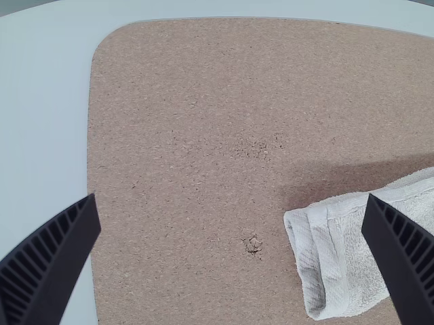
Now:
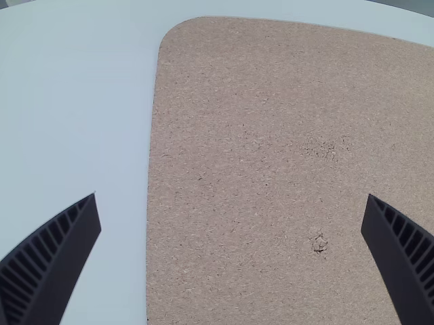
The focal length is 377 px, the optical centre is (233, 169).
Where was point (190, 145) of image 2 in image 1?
[122, 155]
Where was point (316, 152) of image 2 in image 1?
[247, 153]
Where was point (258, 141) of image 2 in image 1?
[187, 146]
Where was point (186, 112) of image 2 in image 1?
[118, 123]
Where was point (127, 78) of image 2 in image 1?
[65, 93]
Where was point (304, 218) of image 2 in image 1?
[236, 220]
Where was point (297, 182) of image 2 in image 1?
[227, 184]
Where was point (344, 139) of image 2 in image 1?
[277, 136]
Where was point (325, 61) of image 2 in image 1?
[257, 56]
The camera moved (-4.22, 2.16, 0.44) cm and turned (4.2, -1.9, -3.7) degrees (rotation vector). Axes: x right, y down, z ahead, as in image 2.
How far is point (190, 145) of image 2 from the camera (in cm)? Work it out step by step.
Match in image 1: (122, 155)
Lens distortion: too large to triangulate
Estimated depth ≈ 26.6 cm
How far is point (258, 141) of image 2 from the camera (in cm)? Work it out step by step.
Match in image 1: (187, 146)
Lens distortion: small
Corrected for the turn = (187, 146) rotated by (-4.2, 1.9, 3.7) degrees = (200, 171)
Shift in x = 200 − 258 = -58 px
Pixels from centre = 200 − 233 = -33 px
Depth = (focal length × move right − pixels from centre × move ahead) / shift = (377 × (-4.22) − (-33) × 0.44) / (-58) = (-1590.94 − (-14.52)) / (-58) = -1576.42 / (-58) = 27.2 cm
